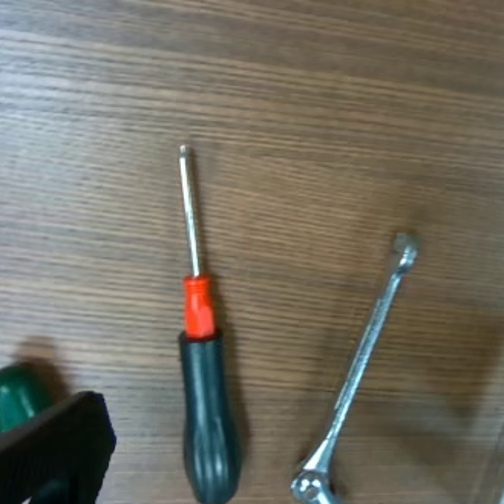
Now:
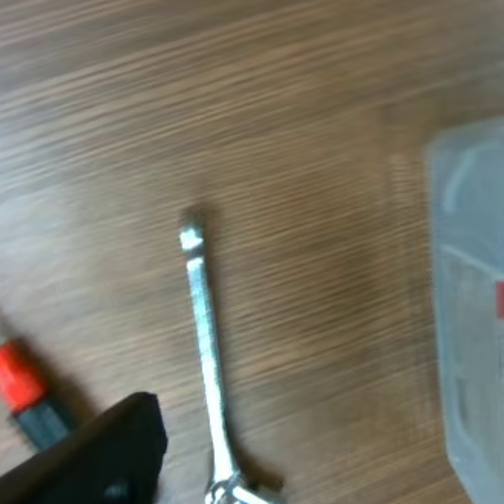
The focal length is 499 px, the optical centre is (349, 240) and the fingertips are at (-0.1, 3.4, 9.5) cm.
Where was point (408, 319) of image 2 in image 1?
out of view
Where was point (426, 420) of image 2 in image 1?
[483, 488]
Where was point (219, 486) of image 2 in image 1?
[308, 476]
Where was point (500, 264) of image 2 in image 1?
out of view
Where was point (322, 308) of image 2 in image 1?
[454, 356]
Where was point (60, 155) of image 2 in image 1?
[325, 139]
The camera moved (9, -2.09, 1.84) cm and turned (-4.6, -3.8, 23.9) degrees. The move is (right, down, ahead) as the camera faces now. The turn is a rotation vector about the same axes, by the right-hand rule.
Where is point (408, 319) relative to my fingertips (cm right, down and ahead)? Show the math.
Match in image 1: out of view, so can't triangulate
Estimated depth ~ 22.5 cm
Right of the camera = (x - centre x) * depth / focal length = (408 - 349) * 22.5 / 499 = 2.7 cm
Down from the camera = (y - centre y) * depth / focal length = (319 - 240) * 22.5 / 499 = 3.6 cm
Offset = (right, down, depth) - fingertips = (2.7, 3.6, 22.5) - (-0.1, 3.4, 9.5) = (2.8, 0.2, 13.0) cm
Is that point where the fingertips would close? no
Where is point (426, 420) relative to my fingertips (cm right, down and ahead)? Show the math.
Match in image 1: (483, 488)
Lens distortion: small
Without the rotation = (483, 488) rotated by (4.6, 3.8, -23.9) degrees = (595, 366)
Disparity in x = 595 - 426 = 169 px
Pixels from centre = 595 - 349 = 246 px
Depth = (focal length * move right - pixels from centre * move ahead) / disparity = (499 * 9 - 246 * 1.84) / 169 = (4491 - 452.64) / 169 = 4038.36 / 169 = 23.9 cm
Right of the camera = (x - centre x) * depth / focal length = (426 - 349) * 23.9 / 499 = 3.7 cm
Down from the camera = (y - centre y) * depth / focal length = (420 - 240) * 23.9 / 499 = 8.6 cm
Offset = (right, down, depth) - fingertips = (3.7, 8.6, 23.9) - (-0.1, 3.4, 9.5) = (3.8, 5.2, 14.4) cm
Is that point where the fingertips would close? no
